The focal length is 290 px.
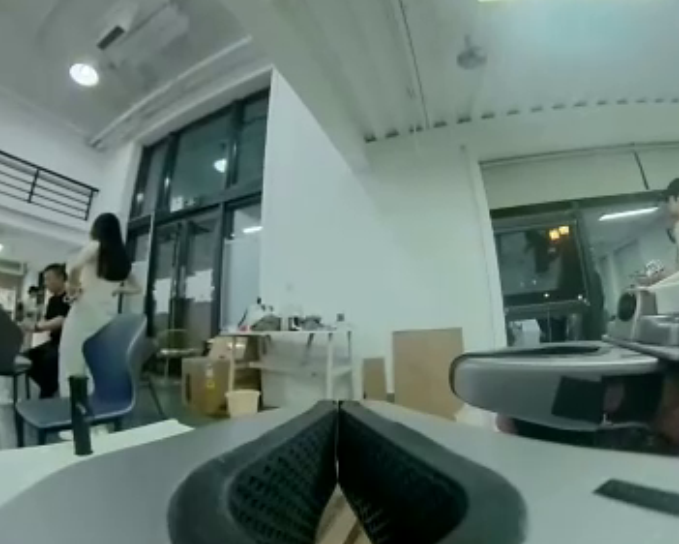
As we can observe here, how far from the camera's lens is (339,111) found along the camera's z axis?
2.208 m

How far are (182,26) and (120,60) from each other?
1.326 meters

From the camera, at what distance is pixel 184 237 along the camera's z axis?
13.479 feet

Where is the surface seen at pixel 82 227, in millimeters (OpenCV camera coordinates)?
(-5080, -813, 4559)

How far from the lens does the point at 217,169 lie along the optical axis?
418.2cm

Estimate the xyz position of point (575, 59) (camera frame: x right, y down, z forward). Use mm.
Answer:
(1930, -1689, 1617)

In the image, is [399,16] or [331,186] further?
[331,186]

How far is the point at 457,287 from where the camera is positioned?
2467mm

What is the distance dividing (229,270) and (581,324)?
13.200 feet

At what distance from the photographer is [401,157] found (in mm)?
2797

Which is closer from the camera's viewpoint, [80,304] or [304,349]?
[80,304]

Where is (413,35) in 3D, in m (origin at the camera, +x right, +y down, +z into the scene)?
(0.504, -1.583, 1.579)

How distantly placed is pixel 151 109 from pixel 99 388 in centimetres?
528.8

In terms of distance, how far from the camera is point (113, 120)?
14.470 feet

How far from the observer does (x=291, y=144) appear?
10.903ft

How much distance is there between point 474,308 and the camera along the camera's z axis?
239.1cm

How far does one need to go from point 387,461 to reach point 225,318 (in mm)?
3925

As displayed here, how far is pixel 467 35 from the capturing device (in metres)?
1.557

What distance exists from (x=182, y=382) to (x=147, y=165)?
4.561m

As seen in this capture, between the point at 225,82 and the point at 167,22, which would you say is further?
the point at 225,82

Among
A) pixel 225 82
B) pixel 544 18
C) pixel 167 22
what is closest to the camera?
pixel 544 18

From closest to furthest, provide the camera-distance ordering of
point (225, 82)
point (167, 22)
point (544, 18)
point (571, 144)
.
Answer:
1. point (544, 18)
2. point (571, 144)
3. point (167, 22)
4. point (225, 82)

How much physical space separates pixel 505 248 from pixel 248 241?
302.8 cm
